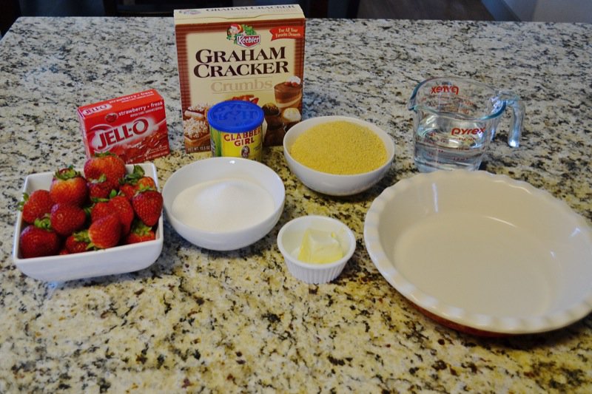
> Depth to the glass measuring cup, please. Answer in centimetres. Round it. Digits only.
83
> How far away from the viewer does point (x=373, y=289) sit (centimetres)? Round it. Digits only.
75
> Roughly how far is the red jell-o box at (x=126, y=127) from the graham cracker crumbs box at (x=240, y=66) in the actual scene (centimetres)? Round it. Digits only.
14
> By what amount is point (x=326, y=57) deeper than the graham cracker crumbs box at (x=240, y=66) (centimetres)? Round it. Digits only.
25
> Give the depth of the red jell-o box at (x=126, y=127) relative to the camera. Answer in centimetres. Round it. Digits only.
85
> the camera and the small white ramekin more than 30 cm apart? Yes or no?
Yes
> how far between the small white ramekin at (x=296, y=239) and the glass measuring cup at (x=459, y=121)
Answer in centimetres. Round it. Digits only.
22
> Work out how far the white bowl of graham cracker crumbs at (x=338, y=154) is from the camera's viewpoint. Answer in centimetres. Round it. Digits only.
84
